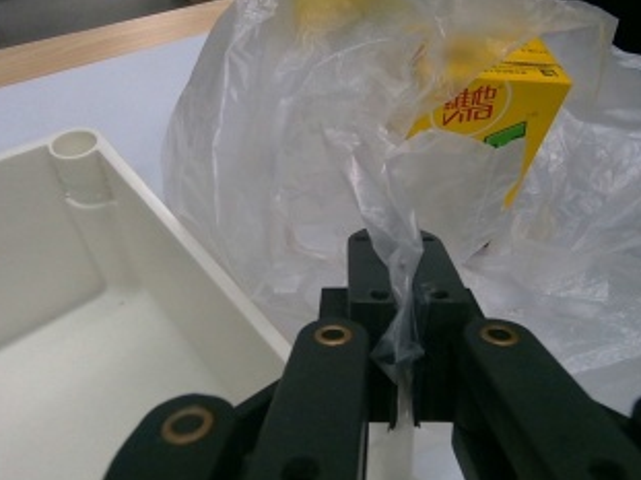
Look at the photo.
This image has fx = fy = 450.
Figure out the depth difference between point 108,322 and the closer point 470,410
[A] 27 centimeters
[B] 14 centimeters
[B]
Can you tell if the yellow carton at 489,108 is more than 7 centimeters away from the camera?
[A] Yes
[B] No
[A]
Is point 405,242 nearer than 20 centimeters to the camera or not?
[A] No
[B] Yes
[B]
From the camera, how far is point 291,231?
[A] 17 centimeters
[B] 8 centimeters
[A]
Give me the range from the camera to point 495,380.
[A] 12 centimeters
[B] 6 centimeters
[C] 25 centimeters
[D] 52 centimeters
[B]
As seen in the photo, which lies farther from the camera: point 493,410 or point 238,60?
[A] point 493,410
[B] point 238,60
[B]
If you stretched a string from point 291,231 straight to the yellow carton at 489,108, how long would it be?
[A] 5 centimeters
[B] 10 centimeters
[B]
